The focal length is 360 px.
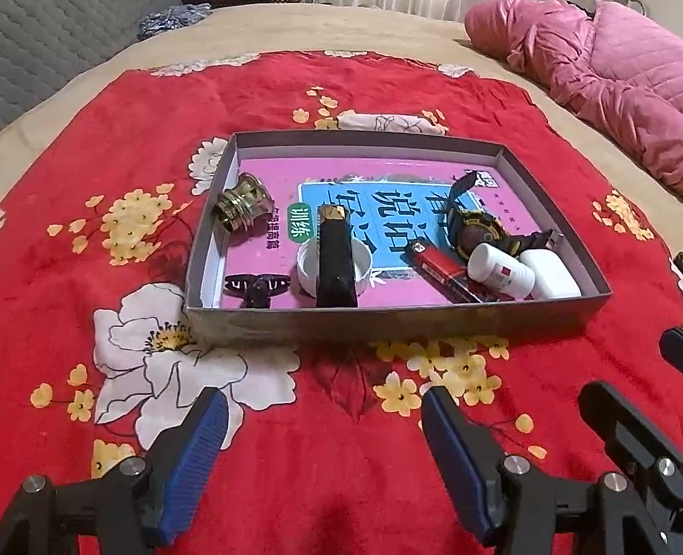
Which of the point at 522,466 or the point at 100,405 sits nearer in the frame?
the point at 522,466

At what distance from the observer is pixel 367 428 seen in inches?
7.43

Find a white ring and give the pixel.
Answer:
(362, 267)

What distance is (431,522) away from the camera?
0.148 meters

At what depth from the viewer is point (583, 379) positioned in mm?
216

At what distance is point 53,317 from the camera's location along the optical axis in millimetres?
200

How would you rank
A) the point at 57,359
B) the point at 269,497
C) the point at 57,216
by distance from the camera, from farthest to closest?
the point at 57,216 → the point at 57,359 → the point at 269,497

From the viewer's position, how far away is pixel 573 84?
647mm

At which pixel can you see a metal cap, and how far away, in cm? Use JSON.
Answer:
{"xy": [240, 204], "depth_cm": 25.0}

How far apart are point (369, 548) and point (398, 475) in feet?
0.139

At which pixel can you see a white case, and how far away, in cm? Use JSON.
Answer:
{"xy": [550, 272], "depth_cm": 24.4}

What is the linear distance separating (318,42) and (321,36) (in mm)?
84

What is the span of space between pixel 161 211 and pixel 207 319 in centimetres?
15.4

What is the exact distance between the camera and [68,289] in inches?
8.44

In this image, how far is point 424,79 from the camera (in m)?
0.575

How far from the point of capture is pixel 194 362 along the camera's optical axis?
0.662ft

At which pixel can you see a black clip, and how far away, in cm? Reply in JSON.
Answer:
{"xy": [256, 288], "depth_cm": 21.7}

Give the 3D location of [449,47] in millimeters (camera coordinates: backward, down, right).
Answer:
(-900, -694, 327)

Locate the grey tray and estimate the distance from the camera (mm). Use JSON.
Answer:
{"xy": [391, 320], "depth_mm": 207}

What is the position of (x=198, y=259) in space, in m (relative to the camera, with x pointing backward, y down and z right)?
(-0.223, -0.013, -0.093)

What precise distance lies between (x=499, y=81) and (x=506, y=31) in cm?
40.5

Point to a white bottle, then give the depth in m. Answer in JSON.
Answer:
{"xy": [500, 272], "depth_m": 0.228}
